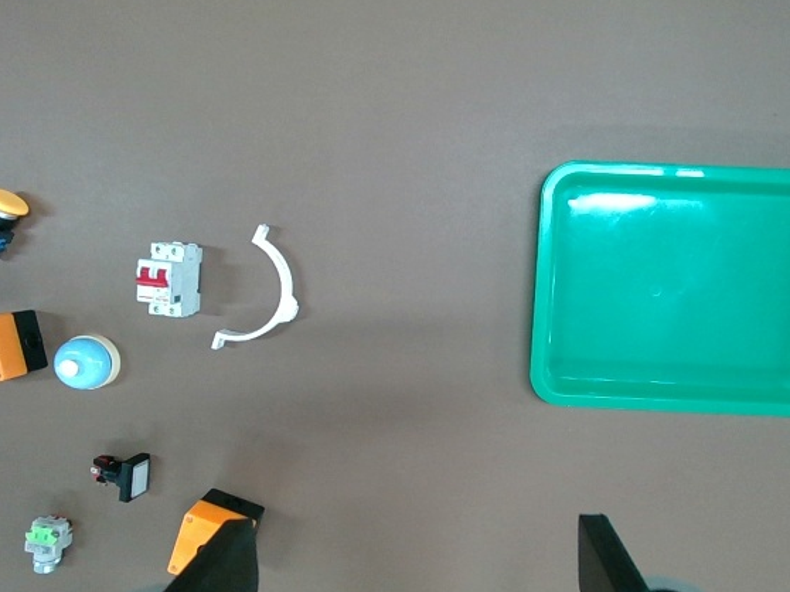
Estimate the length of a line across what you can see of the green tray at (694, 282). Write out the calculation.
Real size ≈ 26.0 cm
Edges: (690, 410), (701, 166)
Size in pixels = √((701 − 690)² + (410 − 166)²) = 244 px
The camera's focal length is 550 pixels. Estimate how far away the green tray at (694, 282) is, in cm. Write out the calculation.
Distance = focal length × real size ÷ size in pixels = 550 × 26.0 ÷ 244 = 58.6 cm
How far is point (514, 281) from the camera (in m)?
0.61
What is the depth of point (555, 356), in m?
0.62
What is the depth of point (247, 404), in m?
0.65
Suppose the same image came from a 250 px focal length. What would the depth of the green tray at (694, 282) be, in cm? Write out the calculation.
Distance = focal length × real size ÷ size in pixels = 250 × 26.0 ÷ 244 = 26.6 cm
